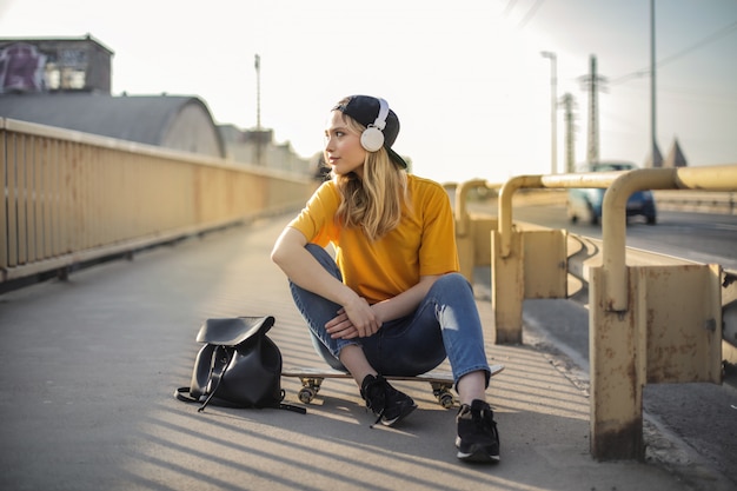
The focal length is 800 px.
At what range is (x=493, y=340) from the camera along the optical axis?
555 cm

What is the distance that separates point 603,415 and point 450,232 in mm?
1132

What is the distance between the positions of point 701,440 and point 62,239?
22.8 ft

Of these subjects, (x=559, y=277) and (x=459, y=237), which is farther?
(x=459, y=237)

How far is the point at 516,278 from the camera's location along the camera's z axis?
17.1 ft

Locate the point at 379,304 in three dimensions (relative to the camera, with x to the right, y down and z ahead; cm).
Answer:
(5, 27, 361)

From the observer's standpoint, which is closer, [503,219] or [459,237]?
[503,219]

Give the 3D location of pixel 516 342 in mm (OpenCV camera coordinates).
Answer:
(1015, 663, 5465)

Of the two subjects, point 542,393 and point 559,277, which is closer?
point 542,393

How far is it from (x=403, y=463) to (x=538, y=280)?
2.44 m

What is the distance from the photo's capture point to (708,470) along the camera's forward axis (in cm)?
289

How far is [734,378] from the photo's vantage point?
294cm

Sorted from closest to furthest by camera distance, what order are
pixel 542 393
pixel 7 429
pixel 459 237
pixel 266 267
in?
pixel 7 429 → pixel 542 393 → pixel 459 237 → pixel 266 267

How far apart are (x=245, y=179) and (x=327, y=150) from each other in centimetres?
1785

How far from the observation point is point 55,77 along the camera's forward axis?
163 feet

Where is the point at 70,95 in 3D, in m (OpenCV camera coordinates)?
(-16.54, -8.28, 44.09)

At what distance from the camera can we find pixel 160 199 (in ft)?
40.6

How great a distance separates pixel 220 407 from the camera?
3742 millimetres

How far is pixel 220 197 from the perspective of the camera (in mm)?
17391

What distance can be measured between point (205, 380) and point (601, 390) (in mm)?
1876

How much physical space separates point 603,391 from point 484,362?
1.63ft

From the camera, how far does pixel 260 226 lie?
2116 cm

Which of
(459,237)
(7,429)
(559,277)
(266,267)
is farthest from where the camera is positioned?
(266,267)
